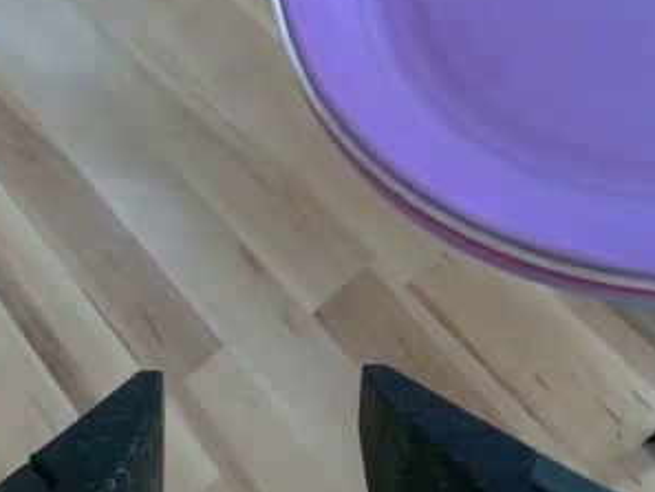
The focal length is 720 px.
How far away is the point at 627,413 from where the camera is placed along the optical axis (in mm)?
343

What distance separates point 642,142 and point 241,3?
295 mm

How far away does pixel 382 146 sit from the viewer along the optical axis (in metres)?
0.173

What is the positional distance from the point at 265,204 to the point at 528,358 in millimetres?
152

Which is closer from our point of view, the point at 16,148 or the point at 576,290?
the point at 576,290

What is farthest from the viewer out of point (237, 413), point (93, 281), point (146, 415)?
point (93, 281)

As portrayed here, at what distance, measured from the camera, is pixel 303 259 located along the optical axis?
38.2 centimetres

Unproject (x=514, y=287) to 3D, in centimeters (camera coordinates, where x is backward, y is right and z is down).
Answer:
(-36.3, 8.7, 2.1)

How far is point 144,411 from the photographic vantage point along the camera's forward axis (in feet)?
0.278

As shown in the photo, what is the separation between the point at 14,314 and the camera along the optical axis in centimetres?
40.0

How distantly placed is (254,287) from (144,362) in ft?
0.242

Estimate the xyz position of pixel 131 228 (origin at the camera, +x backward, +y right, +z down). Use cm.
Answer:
(-40.1, -11.3, -1.0)

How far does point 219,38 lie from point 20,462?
271 millimetres

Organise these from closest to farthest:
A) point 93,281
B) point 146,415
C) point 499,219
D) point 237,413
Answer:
point 146,415
point 499,219
point 237,413
point 93,281

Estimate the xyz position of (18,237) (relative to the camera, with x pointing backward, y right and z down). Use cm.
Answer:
(-41.1, -18.7, -0.6)

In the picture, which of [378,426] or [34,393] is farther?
[34,393]

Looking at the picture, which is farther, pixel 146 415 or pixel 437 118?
pixel 437 118

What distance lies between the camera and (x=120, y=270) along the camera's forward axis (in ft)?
1.300

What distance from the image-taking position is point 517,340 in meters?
0.357

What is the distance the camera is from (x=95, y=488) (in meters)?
0.064

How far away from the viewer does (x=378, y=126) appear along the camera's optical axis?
0.577 ft

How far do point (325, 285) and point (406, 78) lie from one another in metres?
0.198

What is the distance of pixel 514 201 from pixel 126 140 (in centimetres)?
29.8
